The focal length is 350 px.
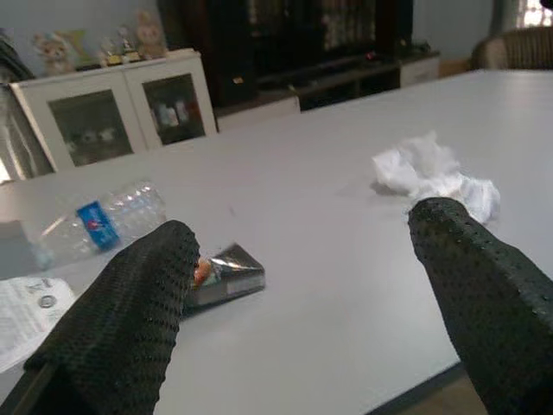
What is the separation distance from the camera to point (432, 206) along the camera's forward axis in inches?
3.53

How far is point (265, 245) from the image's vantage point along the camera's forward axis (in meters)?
0.342

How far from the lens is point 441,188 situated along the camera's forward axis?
32.9cm

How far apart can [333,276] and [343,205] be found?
0.124 m

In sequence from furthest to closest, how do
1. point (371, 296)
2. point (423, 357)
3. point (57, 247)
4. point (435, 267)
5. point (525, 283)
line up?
point (57, 247)
point (371, 296)
point (423, 357)
point (435, 267)
point (525, 283)

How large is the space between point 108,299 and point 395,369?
0.621 feet

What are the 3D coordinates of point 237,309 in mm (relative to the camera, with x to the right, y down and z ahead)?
(-32, 78, 267)

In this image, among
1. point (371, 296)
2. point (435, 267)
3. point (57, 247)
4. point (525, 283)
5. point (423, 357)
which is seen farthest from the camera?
point (57, 247)

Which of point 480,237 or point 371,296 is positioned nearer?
point 480,237

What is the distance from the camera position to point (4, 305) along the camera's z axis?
200 millimetres

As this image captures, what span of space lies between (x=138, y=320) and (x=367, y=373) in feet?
0.585

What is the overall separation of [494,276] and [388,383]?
15.9cm

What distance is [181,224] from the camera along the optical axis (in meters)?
0.094

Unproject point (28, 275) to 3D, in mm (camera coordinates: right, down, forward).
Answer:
(-199, 53, 274)

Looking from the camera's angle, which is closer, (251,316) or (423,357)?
(423,357)

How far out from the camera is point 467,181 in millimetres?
329

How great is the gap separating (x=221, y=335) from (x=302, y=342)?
59 mm

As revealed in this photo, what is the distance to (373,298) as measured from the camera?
25.7 centimetres

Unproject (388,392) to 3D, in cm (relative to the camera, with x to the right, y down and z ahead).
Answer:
(6.1, 10.2, 19.1)

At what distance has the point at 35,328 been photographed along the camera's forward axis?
20.1 cm

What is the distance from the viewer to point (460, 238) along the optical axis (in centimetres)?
7.6

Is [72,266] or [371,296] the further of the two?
[72,266]

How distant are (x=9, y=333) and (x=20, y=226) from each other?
0.312 ft
